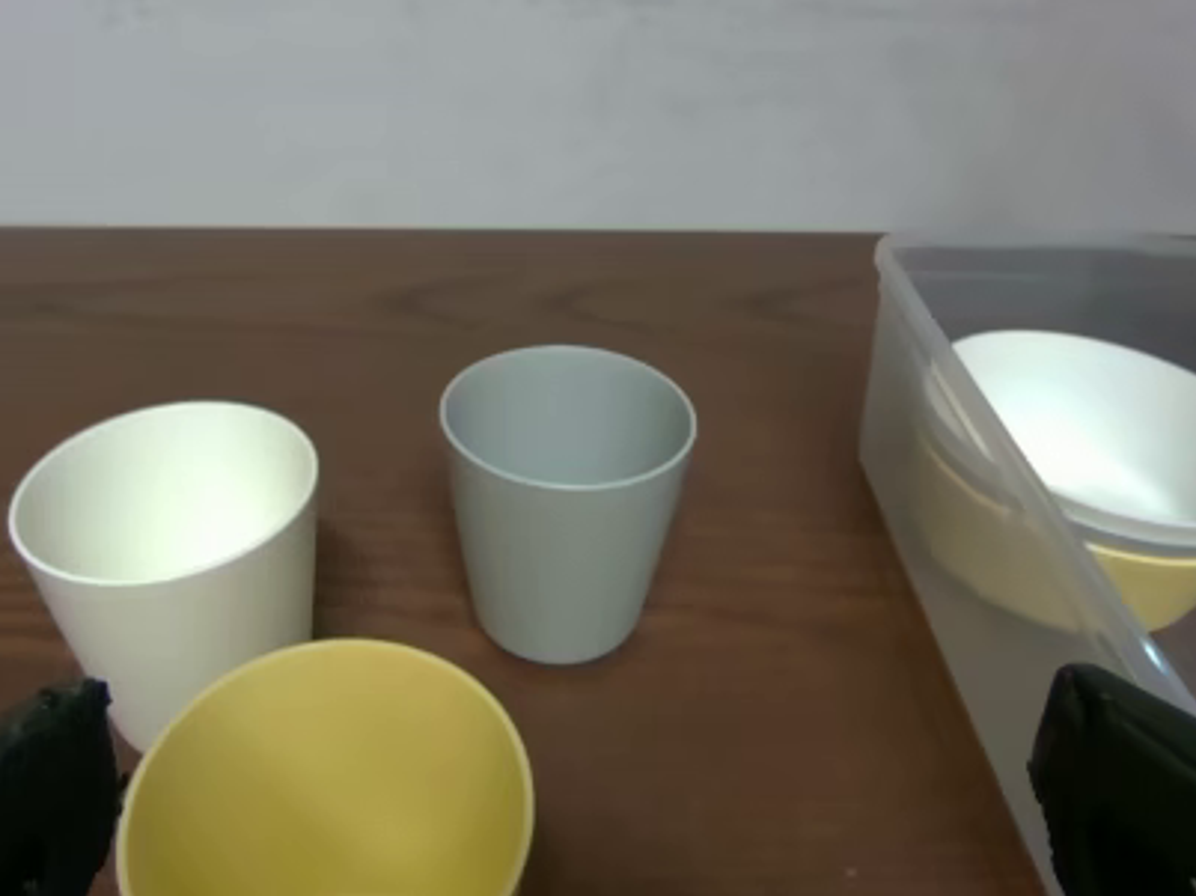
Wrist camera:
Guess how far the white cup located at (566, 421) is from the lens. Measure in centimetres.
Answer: Around 32.8cm.
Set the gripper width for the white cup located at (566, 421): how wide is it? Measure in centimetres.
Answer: Around 6.3cm.
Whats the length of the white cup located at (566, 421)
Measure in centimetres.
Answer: Around 10.2cm.
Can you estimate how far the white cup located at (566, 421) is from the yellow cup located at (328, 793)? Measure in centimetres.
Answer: Around 14.4cm.
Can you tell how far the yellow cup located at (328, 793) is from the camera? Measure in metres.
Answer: Around 0.227m.
